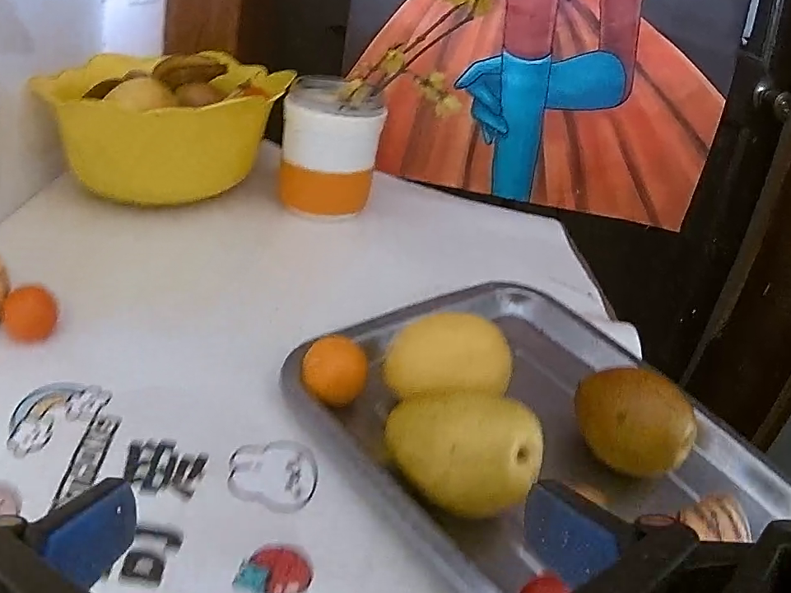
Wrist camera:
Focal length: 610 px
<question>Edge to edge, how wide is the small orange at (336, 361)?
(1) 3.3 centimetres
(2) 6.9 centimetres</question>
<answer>(1)</answer>
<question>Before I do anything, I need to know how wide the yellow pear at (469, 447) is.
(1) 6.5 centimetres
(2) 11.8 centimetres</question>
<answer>(1)</answer>
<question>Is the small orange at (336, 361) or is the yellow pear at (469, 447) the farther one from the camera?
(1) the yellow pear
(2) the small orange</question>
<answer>(2)</answer>
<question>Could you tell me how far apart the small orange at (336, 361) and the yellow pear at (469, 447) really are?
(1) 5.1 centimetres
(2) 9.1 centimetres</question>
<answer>(2)</answer>
